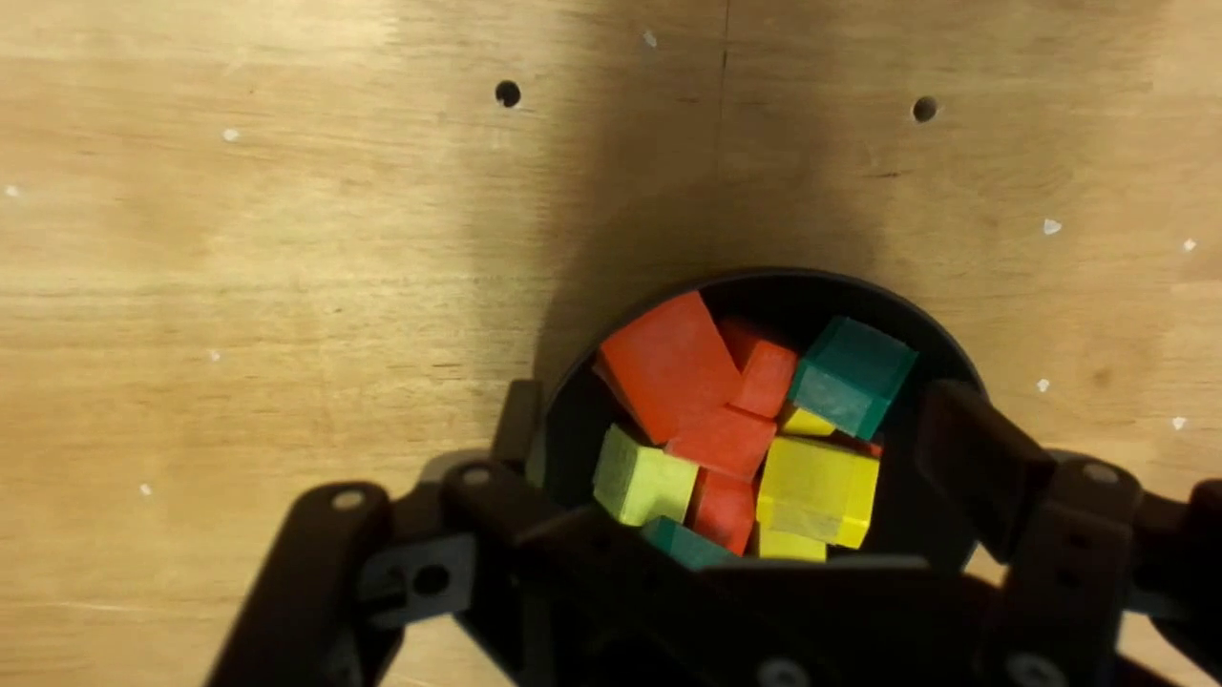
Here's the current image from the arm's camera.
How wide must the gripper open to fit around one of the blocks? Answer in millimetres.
42

